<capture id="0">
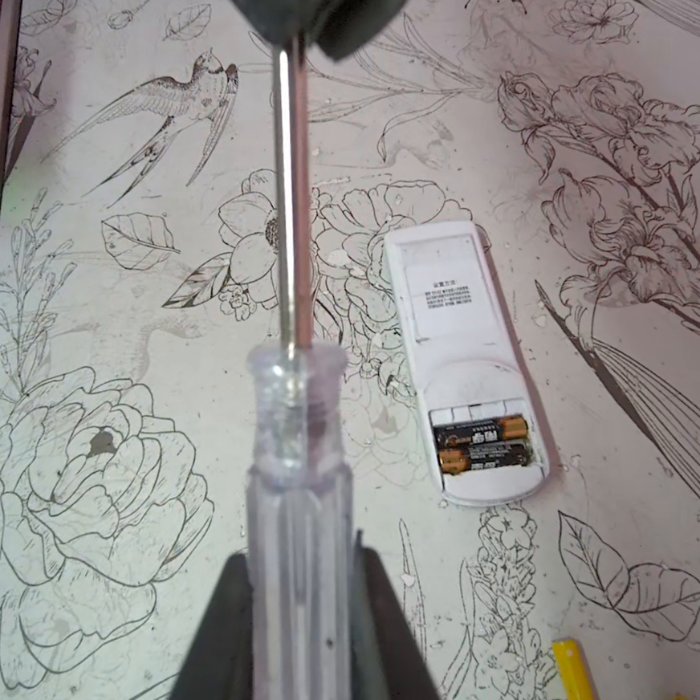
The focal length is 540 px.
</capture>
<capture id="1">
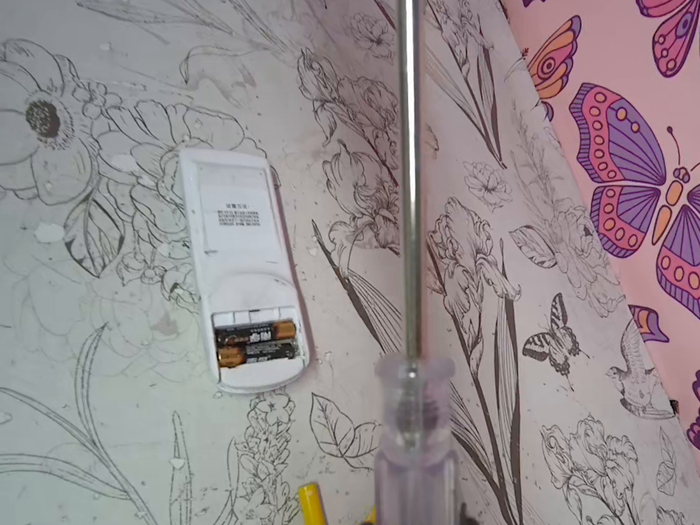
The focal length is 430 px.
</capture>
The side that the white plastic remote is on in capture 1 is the left.
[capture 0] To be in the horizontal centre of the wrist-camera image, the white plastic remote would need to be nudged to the left.
